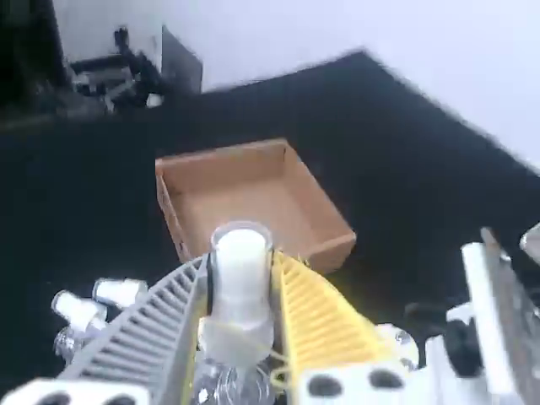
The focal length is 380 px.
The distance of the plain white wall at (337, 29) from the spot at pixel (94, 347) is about 77.7 centimetres.
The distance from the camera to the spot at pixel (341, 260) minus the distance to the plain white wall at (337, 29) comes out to -33.5 centimetres.
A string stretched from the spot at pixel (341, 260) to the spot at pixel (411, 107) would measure 39.7 centimetres.
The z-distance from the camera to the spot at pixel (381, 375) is 7.6 centimetres.
